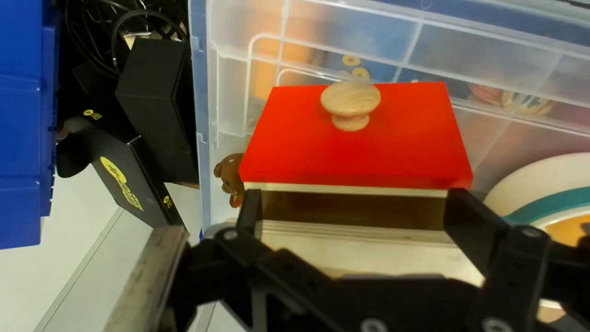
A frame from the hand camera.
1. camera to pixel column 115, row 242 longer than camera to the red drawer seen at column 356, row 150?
yep
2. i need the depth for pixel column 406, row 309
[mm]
roughly 84 mm
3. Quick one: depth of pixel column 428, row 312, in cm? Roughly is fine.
roughly 8 cm
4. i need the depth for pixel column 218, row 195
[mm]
roughly 365 mm
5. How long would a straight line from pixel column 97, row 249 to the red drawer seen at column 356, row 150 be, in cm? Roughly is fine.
roughly 122 cm
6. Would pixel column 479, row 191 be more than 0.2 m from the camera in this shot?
yep
